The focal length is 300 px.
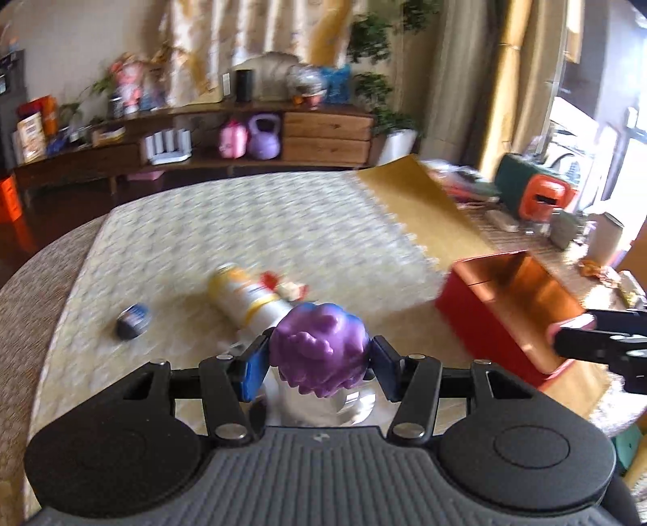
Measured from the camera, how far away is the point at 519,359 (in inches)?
9.60

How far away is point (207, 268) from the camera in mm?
386

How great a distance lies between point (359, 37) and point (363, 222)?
1.493 meters

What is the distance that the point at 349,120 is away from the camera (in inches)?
61.77

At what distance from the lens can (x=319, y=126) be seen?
156.8 centimetres

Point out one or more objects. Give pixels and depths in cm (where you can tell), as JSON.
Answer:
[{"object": "red box", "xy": [510, 308], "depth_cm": 38.4}, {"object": "small dark container", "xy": [132, 320], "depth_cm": 28.0}, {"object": "pink tube", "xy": [572, 324]}, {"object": "lumpy purple toy", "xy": [320, 348], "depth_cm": 12.3}]

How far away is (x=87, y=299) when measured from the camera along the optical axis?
1.022 feet

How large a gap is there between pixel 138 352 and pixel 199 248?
7.58 inches

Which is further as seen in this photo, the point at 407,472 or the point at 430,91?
the point at 430,91

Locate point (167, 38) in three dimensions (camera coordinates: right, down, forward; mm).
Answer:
(-871, -1315, 1175)

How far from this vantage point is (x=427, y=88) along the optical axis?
161.1 cm

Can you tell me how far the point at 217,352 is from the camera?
0.940 ft

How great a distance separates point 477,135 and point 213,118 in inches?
64.99

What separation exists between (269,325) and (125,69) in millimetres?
1998

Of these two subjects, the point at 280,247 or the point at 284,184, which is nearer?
the point at 280,247

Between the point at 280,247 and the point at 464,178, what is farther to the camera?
the point at 464,178

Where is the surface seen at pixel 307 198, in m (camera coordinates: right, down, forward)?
(-0.024, -0.136, 0.571)

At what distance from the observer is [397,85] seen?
1.589 m
